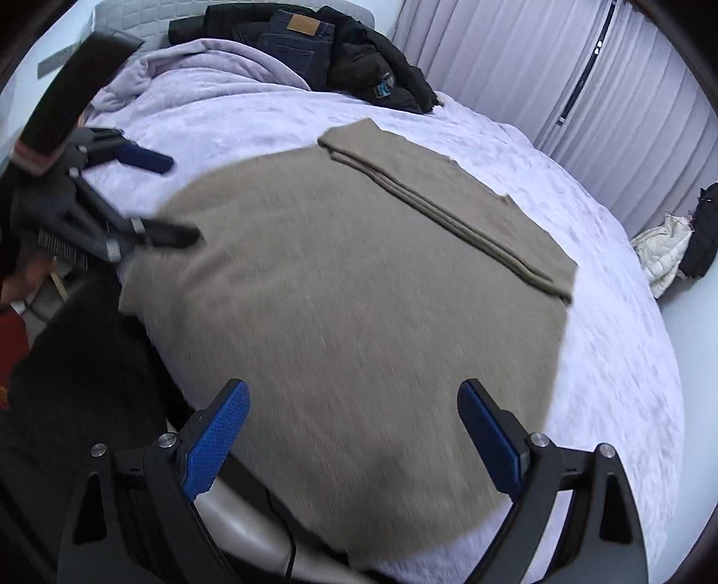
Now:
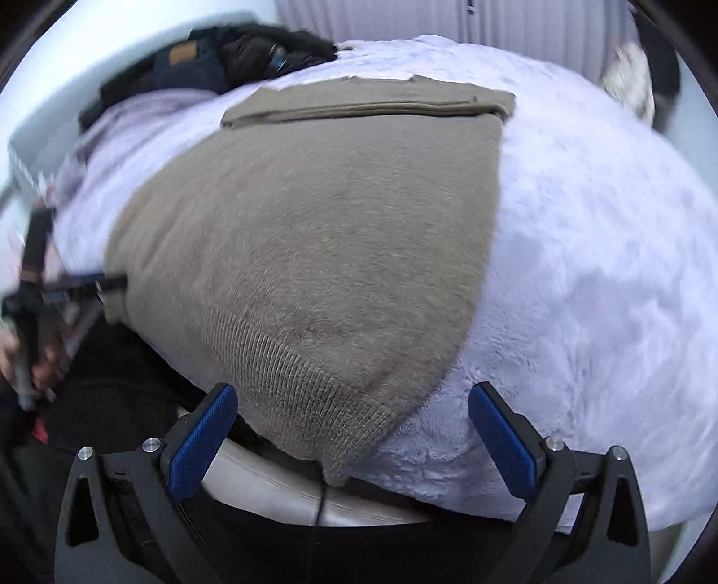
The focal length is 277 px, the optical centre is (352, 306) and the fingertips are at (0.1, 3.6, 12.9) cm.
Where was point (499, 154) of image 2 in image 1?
[558, 362]
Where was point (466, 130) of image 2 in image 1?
[542, 315]
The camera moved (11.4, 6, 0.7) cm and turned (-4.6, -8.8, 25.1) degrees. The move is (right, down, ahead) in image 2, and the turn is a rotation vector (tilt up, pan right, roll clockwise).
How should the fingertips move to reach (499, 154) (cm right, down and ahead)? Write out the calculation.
In image 1: (558, 362)
Lens distortion: too large to triangulate
Depth ~ 17.3 cm
Right of the camera ~ 11.8 cm
Down from the camera ~ -12.2 cm
Offset = (right, down, depth) - fingertips = (11.8, -12.2, 17.3) - (0.1, 3.6, 12.9) = (11.7, -15.8, 4.4) cm
Between the fingers? no
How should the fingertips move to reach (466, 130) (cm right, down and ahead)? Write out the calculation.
In image 1: (542, 315)
Lens distortion: too large to triangulate
Depth ~ 19.8 cm
Right of the camera ~ 10.4 cm
Down from the camera ~ -16.1 cm
Offset = (right, down, depth) - fingertips = (10.4, -16.1, 19.8) - (0.1, 3.6, 12.9) = (10.3, -19.7, 6.9) cm
Between the fingers? no
